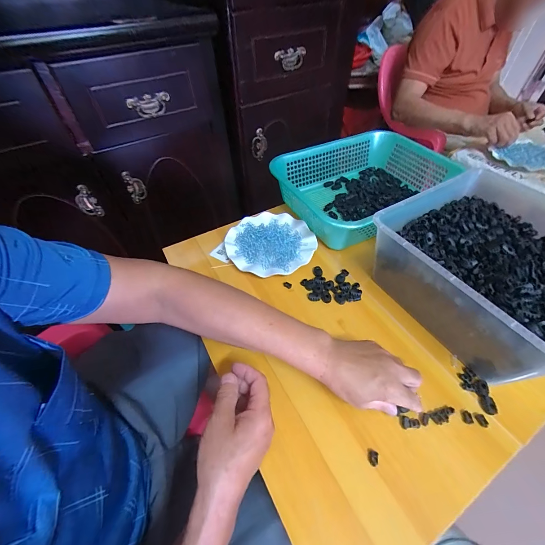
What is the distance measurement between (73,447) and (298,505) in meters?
0.255

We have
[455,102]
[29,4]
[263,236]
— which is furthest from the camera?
[455,102]

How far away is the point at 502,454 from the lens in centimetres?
33.5

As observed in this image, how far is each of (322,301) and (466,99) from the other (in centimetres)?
109.0

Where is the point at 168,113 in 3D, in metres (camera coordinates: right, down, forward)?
(-0.229, -0.355, 0.588)

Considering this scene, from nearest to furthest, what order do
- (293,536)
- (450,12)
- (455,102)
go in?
1. (293,536)
2. (450,12)
3. (455,102)

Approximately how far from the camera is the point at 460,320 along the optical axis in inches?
14.73

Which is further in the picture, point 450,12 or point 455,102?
point 455,102

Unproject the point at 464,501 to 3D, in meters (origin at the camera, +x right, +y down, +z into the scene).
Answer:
(0.219, 0.259, 0.309)

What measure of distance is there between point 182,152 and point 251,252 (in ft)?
1.110

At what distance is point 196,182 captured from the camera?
73.4 centimetres

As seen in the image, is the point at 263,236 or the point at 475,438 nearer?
the point at 475,438

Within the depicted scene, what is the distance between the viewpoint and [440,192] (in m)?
0.484

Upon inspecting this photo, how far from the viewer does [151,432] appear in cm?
41.7

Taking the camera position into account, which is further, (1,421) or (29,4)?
(29,4)

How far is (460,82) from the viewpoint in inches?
36.99

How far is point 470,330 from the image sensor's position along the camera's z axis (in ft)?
1.204

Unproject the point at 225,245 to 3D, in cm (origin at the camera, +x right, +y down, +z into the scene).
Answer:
(-9.6, -5.9, 55.6)

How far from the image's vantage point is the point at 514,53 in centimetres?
167.1

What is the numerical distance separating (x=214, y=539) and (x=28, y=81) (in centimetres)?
70.5

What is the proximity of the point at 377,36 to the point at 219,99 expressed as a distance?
110.1 centimetres

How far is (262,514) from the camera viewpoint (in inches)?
13.46

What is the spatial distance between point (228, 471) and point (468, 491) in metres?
0.284
